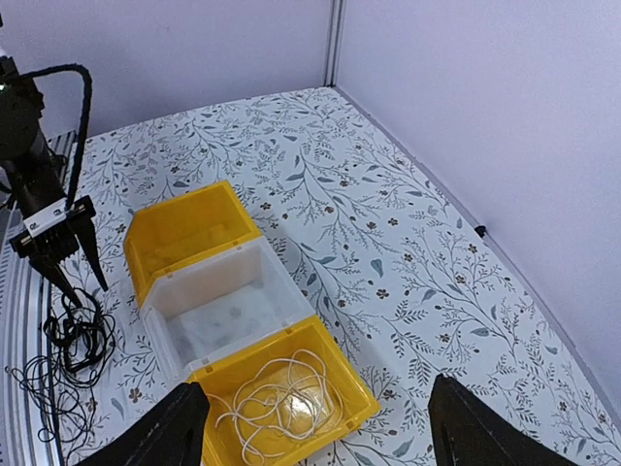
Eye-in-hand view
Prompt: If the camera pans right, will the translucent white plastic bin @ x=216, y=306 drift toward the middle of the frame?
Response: No.

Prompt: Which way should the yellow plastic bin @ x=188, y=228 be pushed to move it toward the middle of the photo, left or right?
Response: Right.

